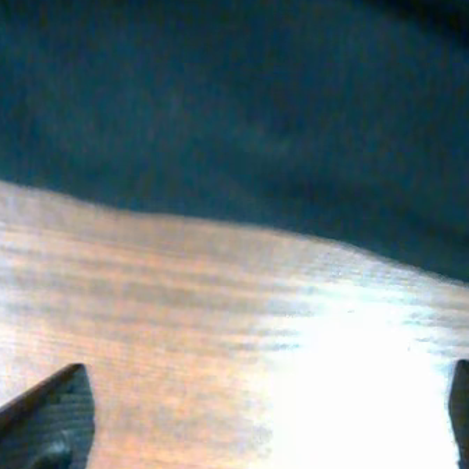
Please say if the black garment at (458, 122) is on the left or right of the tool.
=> right
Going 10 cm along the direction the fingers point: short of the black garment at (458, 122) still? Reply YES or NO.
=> NO.
